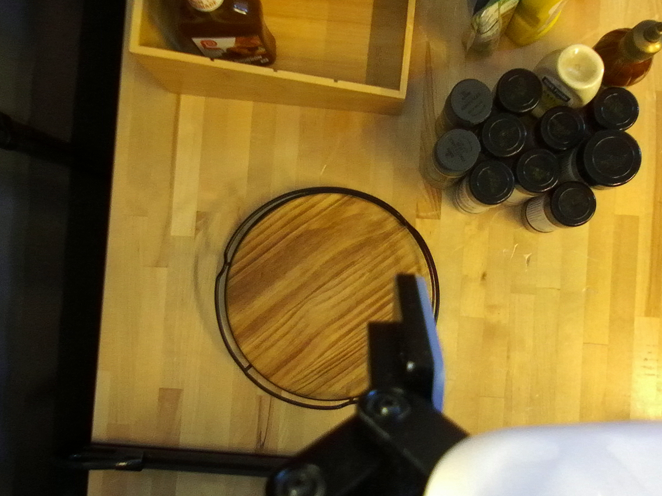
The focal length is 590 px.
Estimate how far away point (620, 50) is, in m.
0.544
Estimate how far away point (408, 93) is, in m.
0.676
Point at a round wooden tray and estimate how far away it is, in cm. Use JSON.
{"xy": [318, 251], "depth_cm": 64.8}
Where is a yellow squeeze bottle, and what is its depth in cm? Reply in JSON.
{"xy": [541, 8], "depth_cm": 58.8}
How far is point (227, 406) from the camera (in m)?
0.670
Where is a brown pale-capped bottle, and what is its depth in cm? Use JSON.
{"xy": [626, 47], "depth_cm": 53.6}
